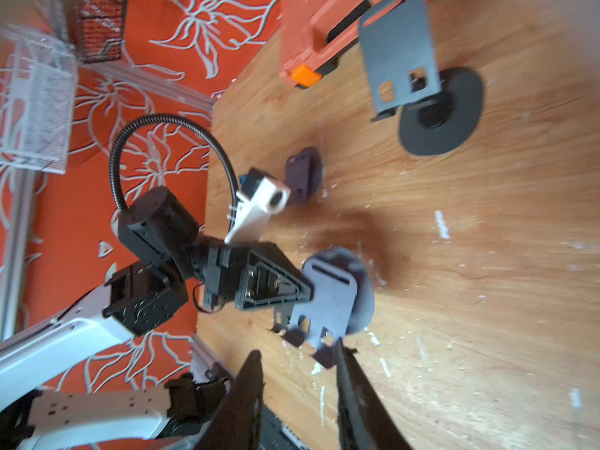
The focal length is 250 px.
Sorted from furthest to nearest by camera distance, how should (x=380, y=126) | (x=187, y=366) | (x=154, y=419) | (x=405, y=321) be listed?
1. (x=187, y=366)
2. (x=154, y=419)
3. (x=380, y=126)
4. (x=405, y=321)

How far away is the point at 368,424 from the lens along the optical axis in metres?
0.062

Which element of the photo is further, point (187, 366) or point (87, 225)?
point (187, 366)

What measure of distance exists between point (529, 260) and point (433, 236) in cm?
7.4

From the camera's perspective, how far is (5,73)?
0.590 meters

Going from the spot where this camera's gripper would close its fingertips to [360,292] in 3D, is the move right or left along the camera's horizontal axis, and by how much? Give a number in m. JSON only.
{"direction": "right", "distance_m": 0.058}

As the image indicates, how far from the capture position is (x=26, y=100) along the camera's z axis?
55.7 cm

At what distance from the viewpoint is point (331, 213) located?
369 millimetres

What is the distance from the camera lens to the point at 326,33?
35.8 centimetres

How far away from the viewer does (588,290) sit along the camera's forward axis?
0.563 ft

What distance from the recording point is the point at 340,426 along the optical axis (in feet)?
0.278

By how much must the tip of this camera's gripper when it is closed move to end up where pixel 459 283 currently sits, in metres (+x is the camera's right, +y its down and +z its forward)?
(0.146, 0.001, 0.136)

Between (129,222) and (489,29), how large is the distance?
1.304ft

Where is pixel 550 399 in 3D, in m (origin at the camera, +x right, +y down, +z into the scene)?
(0.178, 0.116, 0.183)

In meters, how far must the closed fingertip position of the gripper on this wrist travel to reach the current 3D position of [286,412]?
0.396

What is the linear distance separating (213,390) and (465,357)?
0.521 meters

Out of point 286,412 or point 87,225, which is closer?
point 286,412

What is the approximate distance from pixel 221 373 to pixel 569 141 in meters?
0.706

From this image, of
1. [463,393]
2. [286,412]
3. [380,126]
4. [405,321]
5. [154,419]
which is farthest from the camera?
[154,419]

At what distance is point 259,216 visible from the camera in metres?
0.288

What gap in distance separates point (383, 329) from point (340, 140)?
0.242 m

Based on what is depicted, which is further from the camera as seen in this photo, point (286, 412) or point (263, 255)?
point (286, 412)

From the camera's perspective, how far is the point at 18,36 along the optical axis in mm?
568

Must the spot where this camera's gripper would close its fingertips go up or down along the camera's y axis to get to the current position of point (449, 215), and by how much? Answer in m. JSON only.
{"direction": "up", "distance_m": 0.058}

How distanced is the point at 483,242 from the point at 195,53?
771mm

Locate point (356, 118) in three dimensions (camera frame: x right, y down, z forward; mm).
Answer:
(78, -138, 346)

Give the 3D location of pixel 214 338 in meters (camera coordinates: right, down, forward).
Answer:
(-0.228, 0.282, 0.677)
